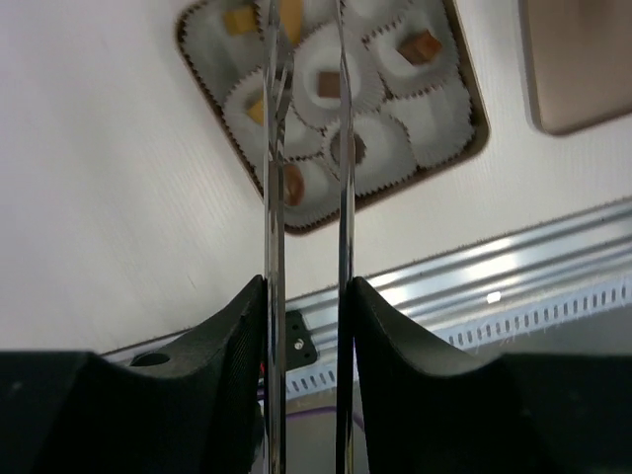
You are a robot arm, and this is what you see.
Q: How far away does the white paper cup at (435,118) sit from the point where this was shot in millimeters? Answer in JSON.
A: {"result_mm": 331}
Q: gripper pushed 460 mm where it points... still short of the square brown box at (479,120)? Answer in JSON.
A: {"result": false}
